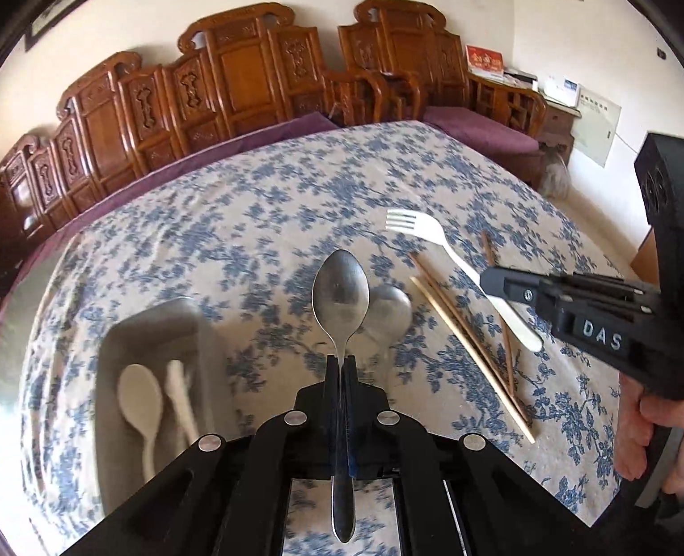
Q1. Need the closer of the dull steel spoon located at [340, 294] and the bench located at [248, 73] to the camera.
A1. the dull steel spoon

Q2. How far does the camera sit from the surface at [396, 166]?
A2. 44.3 cm

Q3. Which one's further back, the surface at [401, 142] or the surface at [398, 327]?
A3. the surface at [401, 142]

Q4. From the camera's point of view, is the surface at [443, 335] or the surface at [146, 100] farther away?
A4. the surface at [146, 100]

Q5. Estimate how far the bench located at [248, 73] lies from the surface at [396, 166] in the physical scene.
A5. 96.3 cm

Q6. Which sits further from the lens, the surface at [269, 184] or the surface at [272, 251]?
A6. the surface at [269, 184]

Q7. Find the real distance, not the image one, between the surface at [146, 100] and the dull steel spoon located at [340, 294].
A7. 133.5 cm

